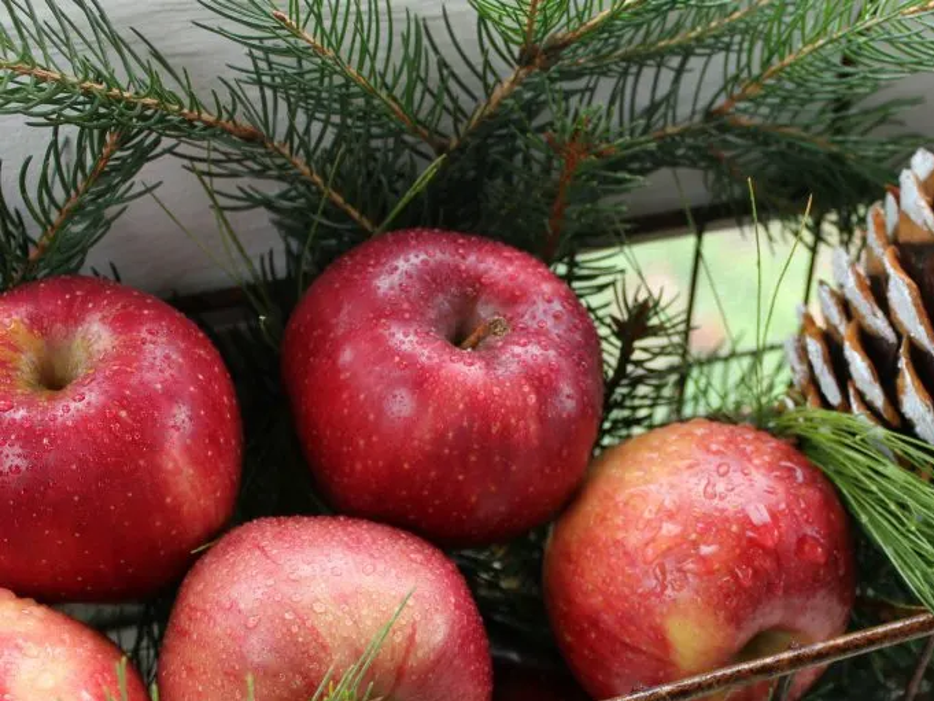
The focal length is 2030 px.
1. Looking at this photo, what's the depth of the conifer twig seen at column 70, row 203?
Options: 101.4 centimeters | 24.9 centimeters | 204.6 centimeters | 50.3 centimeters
50.3 centimeters
